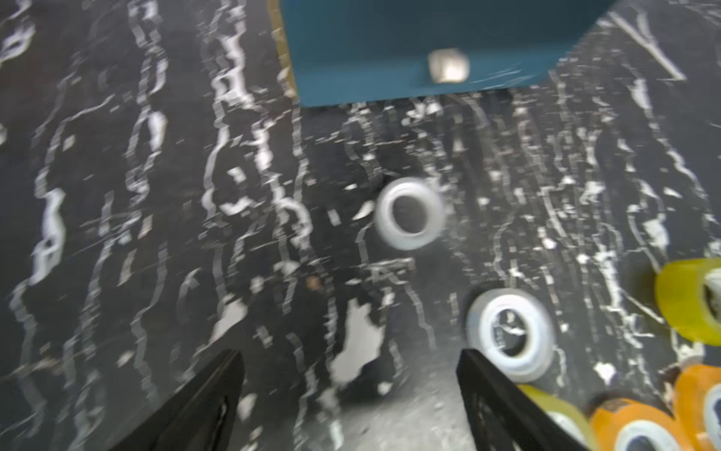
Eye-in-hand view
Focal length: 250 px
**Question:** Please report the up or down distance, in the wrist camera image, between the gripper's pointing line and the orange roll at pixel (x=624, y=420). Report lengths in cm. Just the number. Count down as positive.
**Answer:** 6.3

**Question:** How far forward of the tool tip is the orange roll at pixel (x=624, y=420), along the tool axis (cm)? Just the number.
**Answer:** 1.3

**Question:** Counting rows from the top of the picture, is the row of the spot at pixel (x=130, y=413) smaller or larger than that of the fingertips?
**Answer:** larger

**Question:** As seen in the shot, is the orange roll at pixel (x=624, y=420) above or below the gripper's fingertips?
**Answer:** below

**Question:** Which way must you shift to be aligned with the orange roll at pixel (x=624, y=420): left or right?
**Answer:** right

